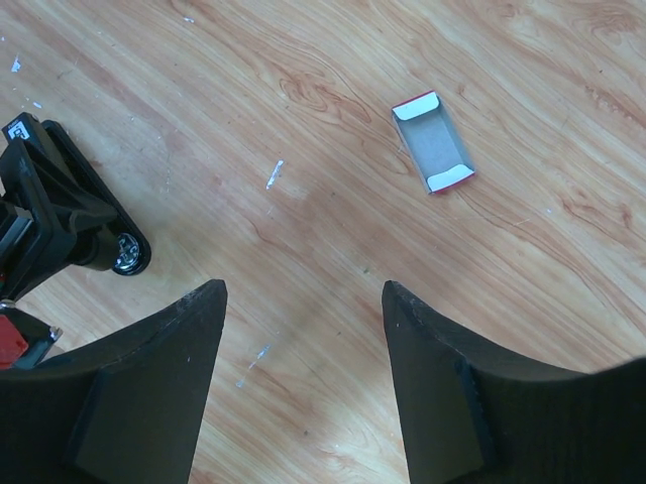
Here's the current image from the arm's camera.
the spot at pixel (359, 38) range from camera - 13 inches
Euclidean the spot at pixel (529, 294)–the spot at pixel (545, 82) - 7 inches
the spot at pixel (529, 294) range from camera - 12 inches
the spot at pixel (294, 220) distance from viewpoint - 13 inches
